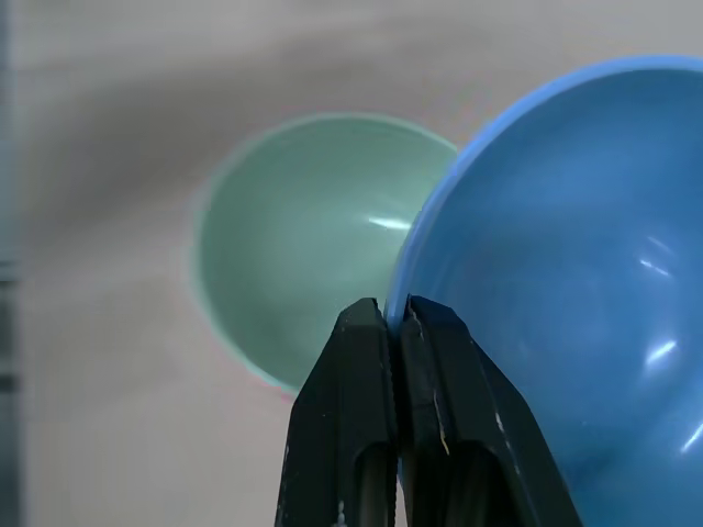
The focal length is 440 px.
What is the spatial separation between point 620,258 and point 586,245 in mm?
13

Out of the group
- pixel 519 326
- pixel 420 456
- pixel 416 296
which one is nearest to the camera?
pixel 420 456

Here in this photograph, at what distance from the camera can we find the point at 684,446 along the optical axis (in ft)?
0.428

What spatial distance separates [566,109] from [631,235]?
6.1 cm

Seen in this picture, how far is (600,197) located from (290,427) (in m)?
0.107

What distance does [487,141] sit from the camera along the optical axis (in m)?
0.078

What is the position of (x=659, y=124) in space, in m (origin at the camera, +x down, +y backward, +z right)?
(-0.034, -0.104, 0.076)

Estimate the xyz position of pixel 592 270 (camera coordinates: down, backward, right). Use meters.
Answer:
(0.002, -0.128, 0.074)

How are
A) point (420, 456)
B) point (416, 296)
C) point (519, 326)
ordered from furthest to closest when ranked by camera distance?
point (519, 326) > point (416, 296) > point (420, 456)

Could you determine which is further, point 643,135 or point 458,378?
point 643,135

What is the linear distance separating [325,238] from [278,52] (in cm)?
17.4

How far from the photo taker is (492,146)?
84 mm

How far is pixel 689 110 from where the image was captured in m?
0.099

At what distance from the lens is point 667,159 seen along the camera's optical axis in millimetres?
114

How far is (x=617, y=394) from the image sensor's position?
0.439 ft

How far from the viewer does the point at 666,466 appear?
131 mm

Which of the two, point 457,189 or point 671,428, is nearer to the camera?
point 457,189

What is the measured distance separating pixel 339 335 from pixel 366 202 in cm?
13.9

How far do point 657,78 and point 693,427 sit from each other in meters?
0.108

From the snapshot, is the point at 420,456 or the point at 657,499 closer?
the point at 420,456

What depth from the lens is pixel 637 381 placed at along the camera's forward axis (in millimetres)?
134

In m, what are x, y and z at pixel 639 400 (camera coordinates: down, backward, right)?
(0.043, -0.134, 0.092)

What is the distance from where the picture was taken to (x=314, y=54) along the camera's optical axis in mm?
305
